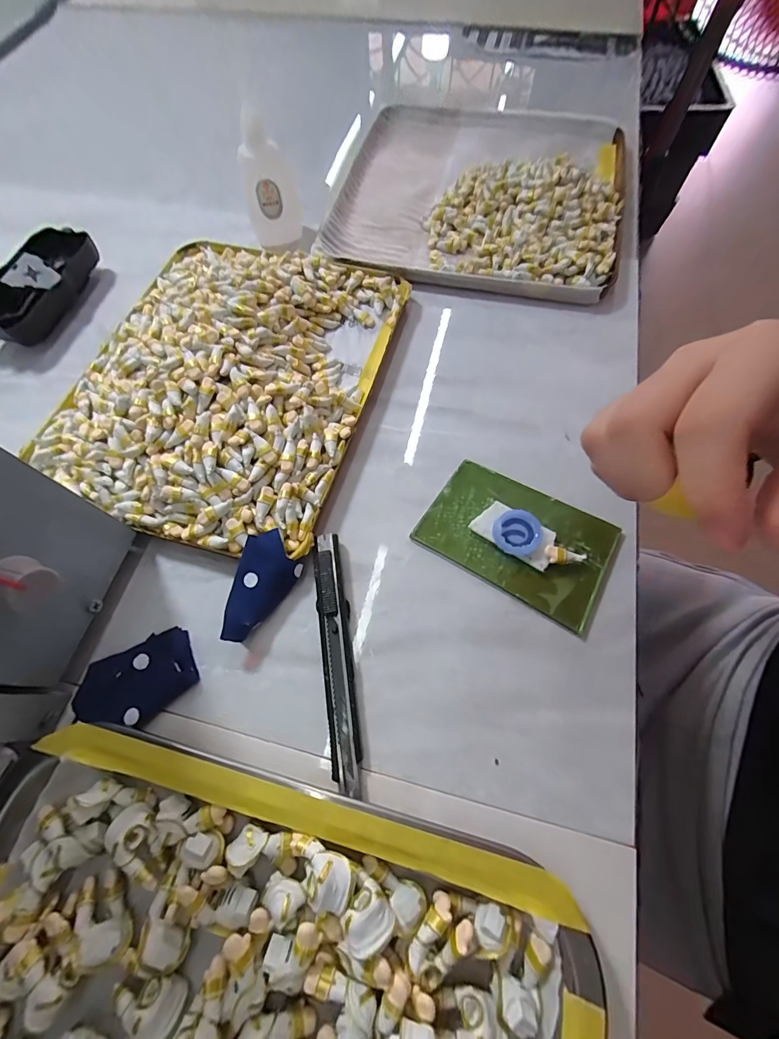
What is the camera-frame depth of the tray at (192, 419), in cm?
27.2
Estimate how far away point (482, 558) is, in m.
0.230
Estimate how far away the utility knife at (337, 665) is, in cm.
21.3
